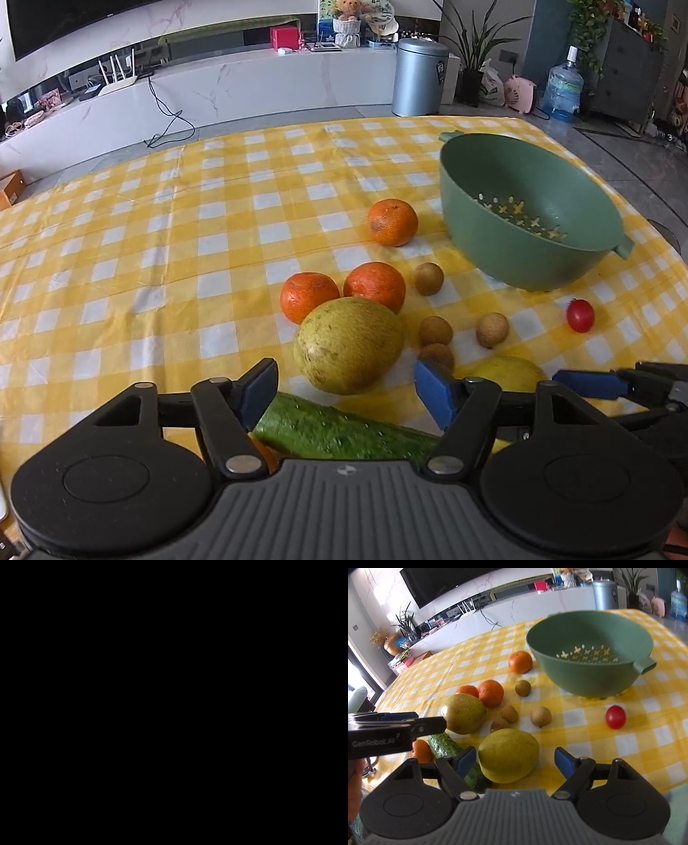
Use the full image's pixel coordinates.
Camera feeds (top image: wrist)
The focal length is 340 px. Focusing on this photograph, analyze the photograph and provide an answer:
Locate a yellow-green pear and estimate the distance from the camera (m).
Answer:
(347, 344), 0.187 m

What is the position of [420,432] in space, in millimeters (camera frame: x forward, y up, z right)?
(178, -86, 43)

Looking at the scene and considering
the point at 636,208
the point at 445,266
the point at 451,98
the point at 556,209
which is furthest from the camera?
the point at 451,98

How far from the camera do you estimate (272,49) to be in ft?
4.702

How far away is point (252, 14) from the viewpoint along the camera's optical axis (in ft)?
4.289

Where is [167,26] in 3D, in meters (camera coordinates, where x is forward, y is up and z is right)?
(1.189, 1.257, -0.874)

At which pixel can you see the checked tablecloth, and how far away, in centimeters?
(160,251), 30.9 centimeters

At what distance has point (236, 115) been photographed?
1.470 m

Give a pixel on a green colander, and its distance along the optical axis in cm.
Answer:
(528, 214), 36.6 cm

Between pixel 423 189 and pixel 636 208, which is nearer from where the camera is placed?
pixel 423 189

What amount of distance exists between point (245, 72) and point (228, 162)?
1.246 metres

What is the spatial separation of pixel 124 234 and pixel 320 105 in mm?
1498

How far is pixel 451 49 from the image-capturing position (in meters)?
1.694

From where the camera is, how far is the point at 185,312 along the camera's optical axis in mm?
262

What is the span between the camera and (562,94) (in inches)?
69.75

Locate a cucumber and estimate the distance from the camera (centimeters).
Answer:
[340,431], 17.2 centimeters

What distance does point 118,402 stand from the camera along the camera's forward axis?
0.076 metres

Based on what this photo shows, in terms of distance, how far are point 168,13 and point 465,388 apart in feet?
6.294

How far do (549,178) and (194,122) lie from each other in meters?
1.572

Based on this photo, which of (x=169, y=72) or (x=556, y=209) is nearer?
(x=556, y=209)

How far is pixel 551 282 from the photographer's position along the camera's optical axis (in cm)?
25.4

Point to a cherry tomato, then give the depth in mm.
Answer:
[581,314], 249 mm
